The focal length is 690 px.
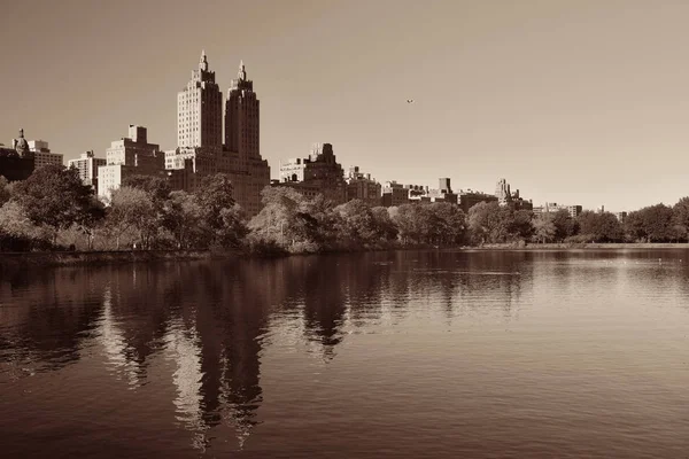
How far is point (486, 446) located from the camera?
26.1m

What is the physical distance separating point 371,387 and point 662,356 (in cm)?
1998

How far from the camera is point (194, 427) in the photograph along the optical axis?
28219 millimetres

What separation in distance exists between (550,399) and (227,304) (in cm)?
4341

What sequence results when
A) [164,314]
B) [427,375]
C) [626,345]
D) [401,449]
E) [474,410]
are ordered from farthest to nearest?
[164,314], [626,345], [427,375], [474,410], [401,449]

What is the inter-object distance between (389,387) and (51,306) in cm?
4374

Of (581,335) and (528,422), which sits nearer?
(528,422)

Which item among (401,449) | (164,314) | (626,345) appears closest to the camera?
(401,449)

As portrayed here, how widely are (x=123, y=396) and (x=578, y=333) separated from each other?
3398cm

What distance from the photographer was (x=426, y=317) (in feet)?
200

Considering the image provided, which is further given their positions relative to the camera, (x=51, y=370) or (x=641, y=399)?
(x=51, y=370)

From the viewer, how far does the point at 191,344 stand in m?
46.1

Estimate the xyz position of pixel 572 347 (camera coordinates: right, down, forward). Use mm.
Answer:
(15161, 7829, 46062)

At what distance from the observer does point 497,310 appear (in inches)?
2589

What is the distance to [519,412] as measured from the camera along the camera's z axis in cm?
3042

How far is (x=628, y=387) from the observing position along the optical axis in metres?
34.9

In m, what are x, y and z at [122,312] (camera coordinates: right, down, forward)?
(-20.11, 7.54, 62.69)

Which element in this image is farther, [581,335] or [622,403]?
[581,335]

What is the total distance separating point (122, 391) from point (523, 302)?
4913 centimetres

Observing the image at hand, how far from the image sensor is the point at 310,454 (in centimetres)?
2517

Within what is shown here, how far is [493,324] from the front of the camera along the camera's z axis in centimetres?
5656

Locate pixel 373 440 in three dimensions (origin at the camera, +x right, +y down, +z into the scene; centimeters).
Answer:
(114, 817, 2686)

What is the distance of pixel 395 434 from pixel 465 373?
1131cm
